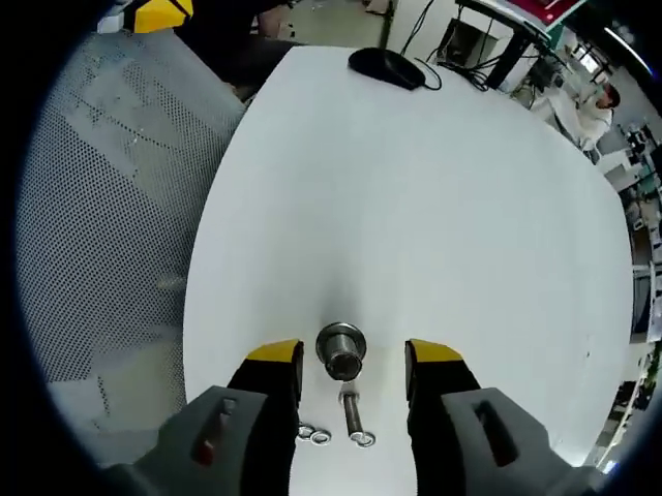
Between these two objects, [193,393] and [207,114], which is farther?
[207,114]

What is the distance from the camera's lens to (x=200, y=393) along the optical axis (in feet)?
0.464

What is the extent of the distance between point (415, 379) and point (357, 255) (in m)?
0.121

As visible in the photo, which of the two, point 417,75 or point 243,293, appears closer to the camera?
point 243,293

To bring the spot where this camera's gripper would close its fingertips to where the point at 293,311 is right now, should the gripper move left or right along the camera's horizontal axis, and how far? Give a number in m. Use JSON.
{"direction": "left", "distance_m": 0.052}

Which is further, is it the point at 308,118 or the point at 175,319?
the point at 308,118

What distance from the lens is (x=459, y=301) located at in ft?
0.584

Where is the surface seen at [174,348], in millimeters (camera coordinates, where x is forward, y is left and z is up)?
(165, 185, -111)

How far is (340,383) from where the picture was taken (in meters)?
0.156

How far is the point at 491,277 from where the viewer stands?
0.185 m

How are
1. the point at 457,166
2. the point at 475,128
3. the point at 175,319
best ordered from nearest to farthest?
the point at 175,319
the point at 457,166
the point at 475,128

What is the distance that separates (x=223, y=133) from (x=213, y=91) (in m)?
0.059

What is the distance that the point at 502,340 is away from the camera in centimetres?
16.9

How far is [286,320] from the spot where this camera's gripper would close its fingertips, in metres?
0.070

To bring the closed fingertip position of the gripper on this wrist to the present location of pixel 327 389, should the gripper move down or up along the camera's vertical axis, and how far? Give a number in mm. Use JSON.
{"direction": "down", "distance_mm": 63}

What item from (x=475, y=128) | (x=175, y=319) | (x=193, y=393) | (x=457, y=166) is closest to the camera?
(x=193, y=393)

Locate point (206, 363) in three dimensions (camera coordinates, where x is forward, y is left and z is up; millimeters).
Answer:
(151, 127, -107)

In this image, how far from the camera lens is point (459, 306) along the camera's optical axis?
0.177 m

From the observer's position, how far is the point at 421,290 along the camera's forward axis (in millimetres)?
179

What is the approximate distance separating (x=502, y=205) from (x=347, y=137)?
0.643 feet

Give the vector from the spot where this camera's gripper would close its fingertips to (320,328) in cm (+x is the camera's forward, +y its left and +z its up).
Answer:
(4.0, 3.0, -1.0)

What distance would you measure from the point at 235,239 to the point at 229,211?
3.0cm

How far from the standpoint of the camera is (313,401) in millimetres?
151

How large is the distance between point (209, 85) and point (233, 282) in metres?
0.228

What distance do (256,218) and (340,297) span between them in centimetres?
10.3

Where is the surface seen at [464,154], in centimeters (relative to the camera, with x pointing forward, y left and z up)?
(21.9, -14.7, 11.3)

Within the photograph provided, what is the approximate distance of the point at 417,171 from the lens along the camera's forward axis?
207 mm
